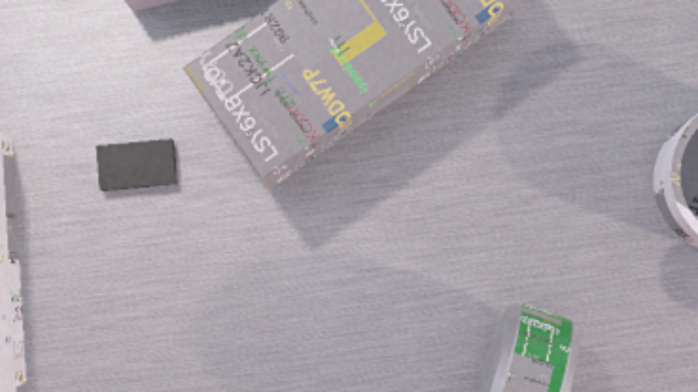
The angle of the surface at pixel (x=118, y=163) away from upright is 90°.
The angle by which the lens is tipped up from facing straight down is 3°.
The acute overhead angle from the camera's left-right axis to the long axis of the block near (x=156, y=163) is 5°.
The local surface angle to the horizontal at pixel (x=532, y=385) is 10°.
